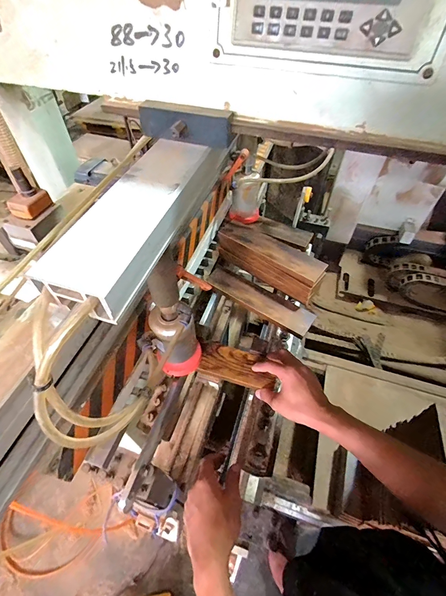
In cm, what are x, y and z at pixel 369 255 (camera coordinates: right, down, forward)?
(96.3, -28.0, 193.1)

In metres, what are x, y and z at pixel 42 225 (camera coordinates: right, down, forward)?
(-0.350, -0.140, 0.569)

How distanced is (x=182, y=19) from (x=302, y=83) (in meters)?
0.141

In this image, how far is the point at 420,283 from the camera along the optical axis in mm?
1663

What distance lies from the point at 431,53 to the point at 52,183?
98.2cm

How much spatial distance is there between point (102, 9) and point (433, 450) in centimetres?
105.1

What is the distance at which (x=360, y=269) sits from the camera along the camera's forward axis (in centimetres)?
195.6

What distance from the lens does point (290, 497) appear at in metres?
1.016

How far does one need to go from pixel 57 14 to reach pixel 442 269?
1914mm

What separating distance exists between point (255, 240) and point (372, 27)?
1.395 feet

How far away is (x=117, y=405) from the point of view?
461mm

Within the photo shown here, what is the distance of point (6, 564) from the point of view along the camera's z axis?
3.536 feet

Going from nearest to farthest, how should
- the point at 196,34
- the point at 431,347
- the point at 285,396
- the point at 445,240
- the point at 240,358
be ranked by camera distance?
the point at 196,34 < the point at 285,396 < the point at 240,358 < the point at 431,347 < the point at 445,240

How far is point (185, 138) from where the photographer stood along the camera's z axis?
344 millimetres

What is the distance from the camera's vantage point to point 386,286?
1.848 m

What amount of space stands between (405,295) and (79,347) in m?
1.871

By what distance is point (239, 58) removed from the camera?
0.307 meters

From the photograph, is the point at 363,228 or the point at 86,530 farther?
the point at 363,228

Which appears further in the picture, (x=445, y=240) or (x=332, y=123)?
(x=445, y=240)

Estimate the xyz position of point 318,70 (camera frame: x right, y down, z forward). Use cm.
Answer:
(9.5, -22.6, 29.2)

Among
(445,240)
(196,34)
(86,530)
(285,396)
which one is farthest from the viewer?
(445,240)

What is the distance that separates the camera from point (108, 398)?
0.432 metres

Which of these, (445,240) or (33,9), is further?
(445,240)
